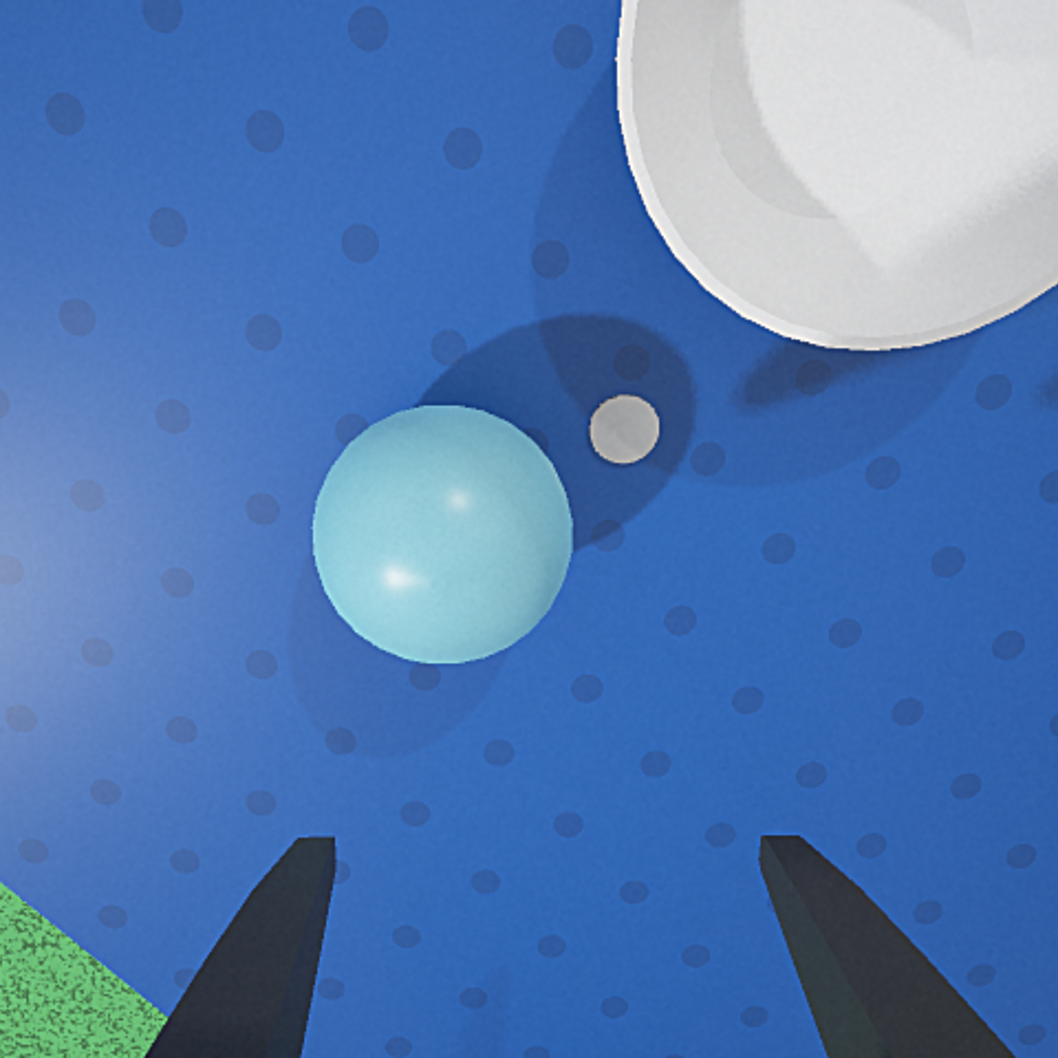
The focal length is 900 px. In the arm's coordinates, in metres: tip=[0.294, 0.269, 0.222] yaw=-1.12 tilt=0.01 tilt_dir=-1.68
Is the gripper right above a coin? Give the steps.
Coin: at (624, 428)
Where the gripper would land: (515, 581)
Gap right in the image ≈ 0.031 m
Gap up in the image ≈ 0.047 m
Image right, in the arm's axes = (cos(yaw), sin(yaw)) = (cos(-1.12), sin(-1.12)) = (0.436, -0.900)
Image up, in the arm's axes = (-sin(yaw), cos(yaw)) = (0.900, 0.436)
Move = gap right × image right + gap up × image up = 0.031 × (0.436, -0.900) + 0.047 × (0.900, 0.436) = (0.056, -0.007) m
New position = tip + move = (0.294, 0.269) + (0.056, -0.007) = (0.350, 0.262) m
Length of the move = √(0.056² + (-0.007)²) = 0.056 m
Lined up (within 0.02 m)? 0.056 ≥ 0.02, so no
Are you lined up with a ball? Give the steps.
Ball: at (441, 534)
Where the gripper would land: (515, 581)
Gap right in the image ≈ -0.019 m
Gap up in the image ≈ 0.038 m
Image right, in the arm's axes = (cos(yaw), sin(yaw)) = (cos(-1.12), sin(-1.12)) = (0.436, -0.900)
Image up, in the arm's axes = (-sin(yaw), cos(yaw)) = (0.900, 0.436)
Move = gap right × image right + gap up × image up = -0.019 × (0.436, -0.900) + 0.038 × (0.900, 0.436) = (0.026, 0.034) m
New position = tip + move = (0.294, 0.269) + (0.026, 0.034) = (0.320, 0.303) m
Length of the move = √(0.026² + 0.034²) = 0.043 m
Lined up (within 0.02 m)? 0.043 ≥ 0.02, so no
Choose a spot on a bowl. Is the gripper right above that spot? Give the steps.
Bowl: at (891, 150)
Where the gripper would land: (515, 581)
Gap right in the image ≈ 0.096 m
Gap up in the image ≈ 0.119 m
Image right, in the arm's axes = (cos(yaw), sin(yaw)) = (cos(-1.12), sin(-1.12)) = (0.436, -0.900)
Image up, in the arm's axes = (-sin(yaw), cos(yaw)) = (0.900, 0.436)
Move = gap right × image right + gap up × image up = 0.096 × (0.436, -0.900) + 0.119 × (0.900, 0.436) = (0.149, -0.035) m
New position = tip + move = (0.294, 0.269) + (0.149, -0.035) = (0.443, 0.234) m
Length of the move = √(0.149² + (-0.035)²) = 0.153 m
Lined up (within 0.02 m)? 0.153 ≥ 0.02, so no
